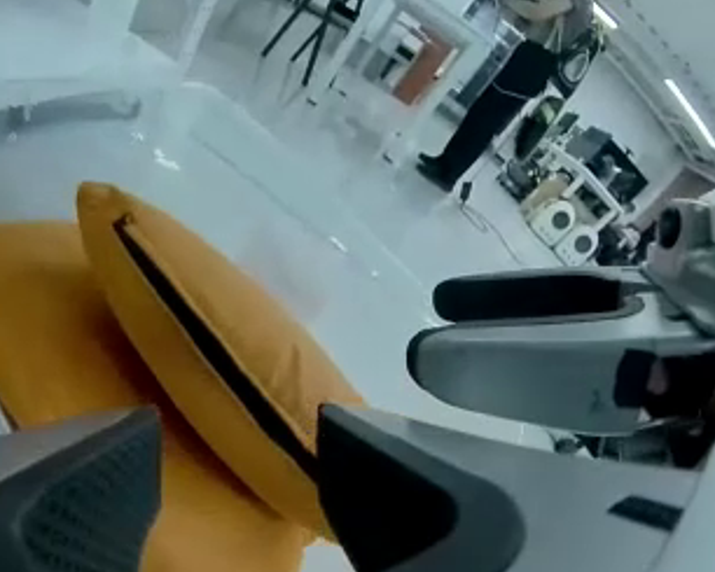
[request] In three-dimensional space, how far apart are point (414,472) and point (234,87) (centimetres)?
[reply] That's roughly 153.2 centimetres.
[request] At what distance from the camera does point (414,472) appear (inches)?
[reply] The depth is 3.1 inches.
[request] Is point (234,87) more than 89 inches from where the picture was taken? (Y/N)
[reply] N
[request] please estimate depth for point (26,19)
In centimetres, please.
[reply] 40.2 centimetres from the camera.
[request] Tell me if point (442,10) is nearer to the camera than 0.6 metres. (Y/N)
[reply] N
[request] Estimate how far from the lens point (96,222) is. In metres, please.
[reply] The camera is 0.212 metres from point (96,222).
